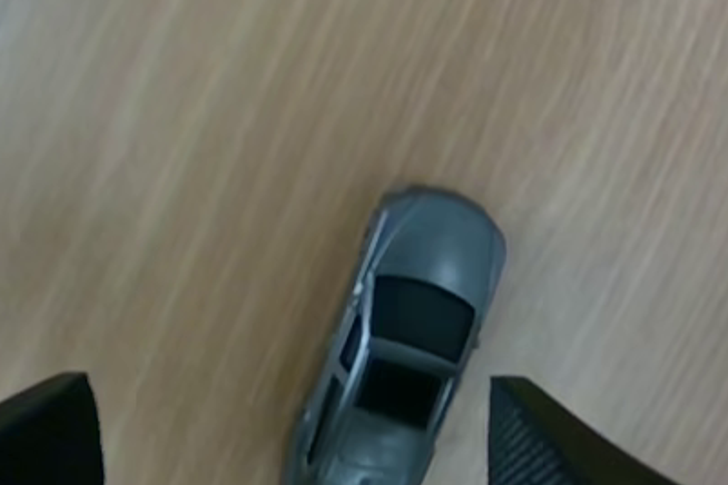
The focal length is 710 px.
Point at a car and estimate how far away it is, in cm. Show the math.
Pixel: (396, 358)
Opposite edges: (332, 336), (455, 383)
Size in pixels = sqrt((455 - 332)**2 + (383 - 336)**2) = 132 px
Real size ~ 2.5 cm
Distance = focal length * real size / size in pixels = 710 * 2.5 / 132 = 13.4 cm
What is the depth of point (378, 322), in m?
0.132
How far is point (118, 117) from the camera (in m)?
0.135
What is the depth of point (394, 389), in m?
0.133
